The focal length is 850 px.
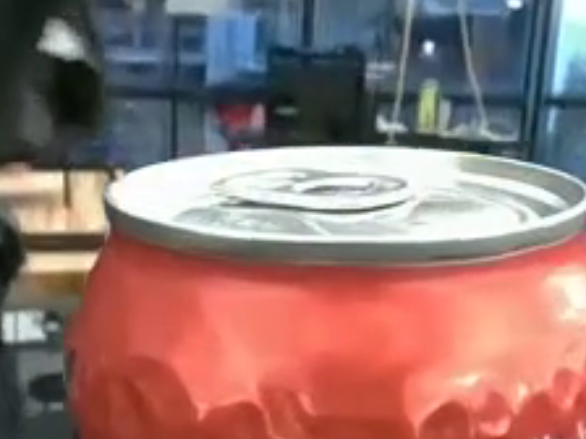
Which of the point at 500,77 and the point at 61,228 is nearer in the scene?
the point at 61,228

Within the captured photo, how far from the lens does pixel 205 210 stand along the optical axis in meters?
0.084

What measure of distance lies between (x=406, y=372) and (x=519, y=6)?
525.2cm

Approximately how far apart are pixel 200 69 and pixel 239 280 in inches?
192.18

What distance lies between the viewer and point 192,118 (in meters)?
4.901

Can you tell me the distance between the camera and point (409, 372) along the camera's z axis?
0.232ft

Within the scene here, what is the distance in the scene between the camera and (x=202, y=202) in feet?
0.283

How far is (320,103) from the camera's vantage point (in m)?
3.842

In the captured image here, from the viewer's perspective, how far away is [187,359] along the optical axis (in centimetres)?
7.4

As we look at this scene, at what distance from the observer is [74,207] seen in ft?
5.938

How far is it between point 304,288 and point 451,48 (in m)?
5.124

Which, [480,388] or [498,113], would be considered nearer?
[480,388]

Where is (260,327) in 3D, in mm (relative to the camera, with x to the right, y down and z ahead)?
(-3, 9, 73)

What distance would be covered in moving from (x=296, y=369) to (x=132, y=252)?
2.2 cm

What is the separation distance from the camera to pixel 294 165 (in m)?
0.106

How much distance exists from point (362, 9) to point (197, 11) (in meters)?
0.942

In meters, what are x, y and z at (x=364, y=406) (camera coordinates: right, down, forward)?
(0.006, 0.016, 0.070)

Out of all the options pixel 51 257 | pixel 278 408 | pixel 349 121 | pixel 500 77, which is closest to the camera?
pixel 278 408

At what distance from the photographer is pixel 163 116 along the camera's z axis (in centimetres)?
488.3

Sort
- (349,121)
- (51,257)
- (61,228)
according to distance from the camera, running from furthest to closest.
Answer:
1. (349,121)
2. (61,228)
3. (51,257)

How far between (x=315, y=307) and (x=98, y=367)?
23 mm

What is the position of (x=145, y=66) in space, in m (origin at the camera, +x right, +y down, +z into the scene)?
(-0.822, -0.838, 4.832)
